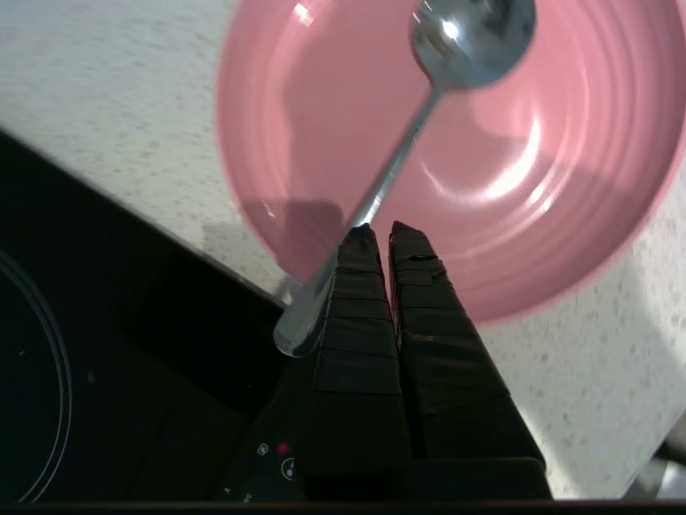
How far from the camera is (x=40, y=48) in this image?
24.8 cm

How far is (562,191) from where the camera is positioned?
0.681ft

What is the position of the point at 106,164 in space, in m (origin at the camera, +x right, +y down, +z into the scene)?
(-0.128, -0.050, 0.248)

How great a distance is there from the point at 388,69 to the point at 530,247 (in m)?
0.104

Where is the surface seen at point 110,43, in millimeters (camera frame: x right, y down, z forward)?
(-123, -113, 243)

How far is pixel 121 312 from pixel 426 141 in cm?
18.0

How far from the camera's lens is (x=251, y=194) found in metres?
0.218

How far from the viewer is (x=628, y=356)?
0.215m

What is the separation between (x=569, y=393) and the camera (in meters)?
0.222

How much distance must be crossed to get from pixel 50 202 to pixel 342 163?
16.0 cm

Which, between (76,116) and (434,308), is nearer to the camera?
(434,308)

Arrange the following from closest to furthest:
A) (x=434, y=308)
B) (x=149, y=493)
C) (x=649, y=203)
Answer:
1. (x=434, y=308)
2. (x=649, y=203)
3. (x=149, y=493)

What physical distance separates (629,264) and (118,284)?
9.99 inches

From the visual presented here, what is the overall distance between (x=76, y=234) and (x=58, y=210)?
1.6 cm

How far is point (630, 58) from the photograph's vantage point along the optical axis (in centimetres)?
18.8

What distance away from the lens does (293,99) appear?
221 millimetres

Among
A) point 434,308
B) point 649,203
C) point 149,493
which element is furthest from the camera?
point 149,493

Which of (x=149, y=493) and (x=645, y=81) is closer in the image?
(x=645, y=81)

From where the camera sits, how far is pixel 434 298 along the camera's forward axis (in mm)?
103

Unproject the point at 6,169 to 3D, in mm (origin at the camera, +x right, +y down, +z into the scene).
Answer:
(-184, -48, 249)

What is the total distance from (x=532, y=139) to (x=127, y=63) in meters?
0.206

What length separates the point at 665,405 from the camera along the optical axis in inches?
8.41
